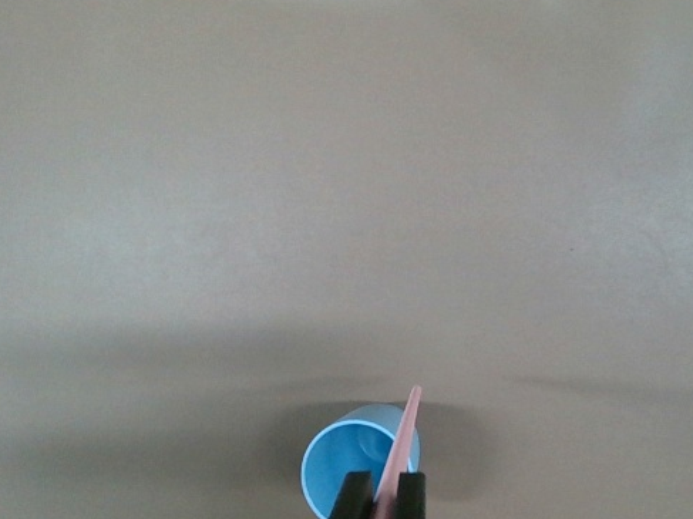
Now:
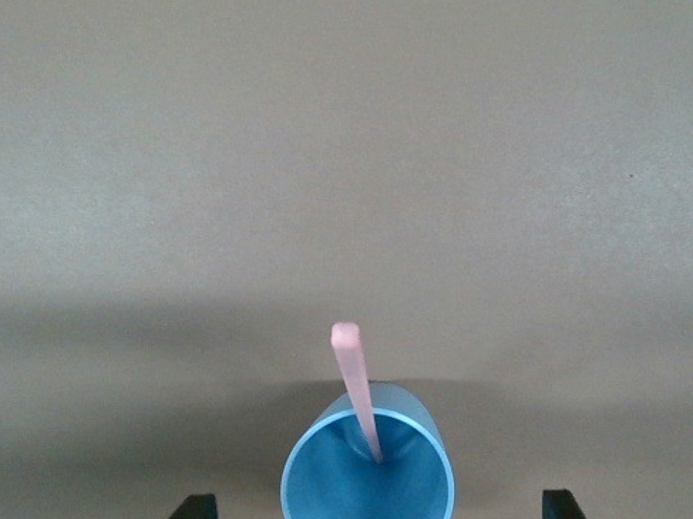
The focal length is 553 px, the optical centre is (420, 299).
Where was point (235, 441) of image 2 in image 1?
[281, 442]
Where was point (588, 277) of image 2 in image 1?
[539, 326]
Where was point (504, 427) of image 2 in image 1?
[477, 438]
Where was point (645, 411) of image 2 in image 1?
[587, 430]
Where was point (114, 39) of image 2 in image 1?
[205, 160]
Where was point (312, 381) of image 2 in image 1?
[335, 400]
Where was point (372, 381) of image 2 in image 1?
[377, 401]
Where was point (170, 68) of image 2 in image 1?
[241, 179]
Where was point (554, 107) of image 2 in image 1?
[511, 199]
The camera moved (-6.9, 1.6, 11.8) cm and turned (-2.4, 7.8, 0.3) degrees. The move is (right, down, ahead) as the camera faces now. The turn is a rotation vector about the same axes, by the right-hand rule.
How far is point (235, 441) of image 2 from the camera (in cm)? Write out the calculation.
In image 1: (281, 442)
Lens distortion: small
Corrected for the turn = (281, 442) rotated by (2.4, -7.8, -0.3) degrees = (200, 424)
Shift in x = 200 - 235 = -35 px
Pixels from centre = 200 - 420 = -220 px
Depth = (focal length * move right - pixels from centre * move ahead) / shift = (553 * (-6.9) - (-220) * 11.8) / (-35) = (-3815.7 - (-2596)) / (-35) = -1219.7 / (-35) = 34.8 cm
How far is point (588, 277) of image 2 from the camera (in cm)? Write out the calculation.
In image 1: (539, 326)
Lens distortion: small
Corrected for the turn = (539, 326) rotated by (2.4, -7.8, -0.3) degrees = (462, 302)
Shift in x = 462 - 588 = -126 px
Pixels from centre = 462 - 420 = 42 px
Depth = (focal length * move right - pixels from centre * move ahead) / shift = (553 * (-6.9) - 42 * 11.8) / (-126) = (-3815.7 - 495.6) / (-126) = -4311.3 / (-126) = 34.2 cm
